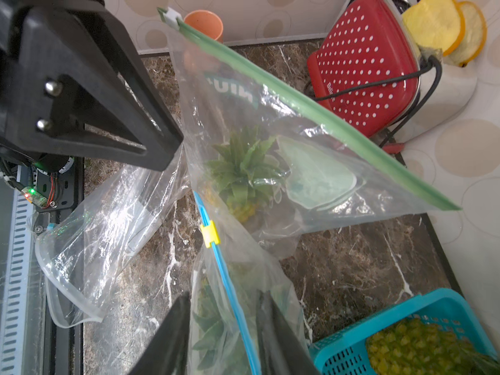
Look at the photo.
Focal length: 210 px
1. In this photo, which way must the pineapple at (x=247, y=177) travel vertically to reach the teal basket at (x=345, y=362): up or down?
down
2. If the goal is clearance from the teal basket at (x=345, y=362), is the correct sideways move for the gripper right or left?
left
3. The teal basket at (x=345, y=362) is where the pineapple at (x=247, y=177) has to end up. Which way does it move, left or right?
right
4. The teal basket at (x=345, y=362) is the target. Does the pineapple at (x=247, y=177) need to go farther from the camera or closer to it to reach it? Answer with one word.
farther
